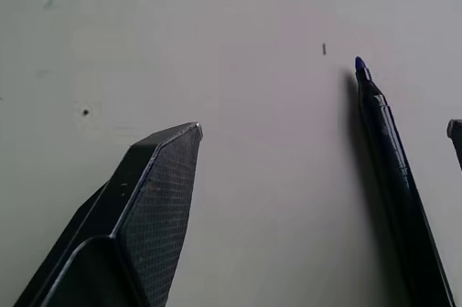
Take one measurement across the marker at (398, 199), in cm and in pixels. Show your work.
Real span ≈ 1.1 cm
Endpoints: (384, 204), (418, 193)
Span in the image = √((418 - 384)² + (204 - 193)²) = 36 px
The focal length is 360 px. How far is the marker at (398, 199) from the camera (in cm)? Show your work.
Depth = focal length × real span / span in the image = 360 × 1.1 / 36 = 11.0 cm
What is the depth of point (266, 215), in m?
0.107
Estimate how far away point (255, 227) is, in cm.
10.5
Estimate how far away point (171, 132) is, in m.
0.087
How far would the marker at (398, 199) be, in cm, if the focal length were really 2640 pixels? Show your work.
Depth = focal length × real span / span in the image = 2640 × 1.1 / 36 = 80.7 cm
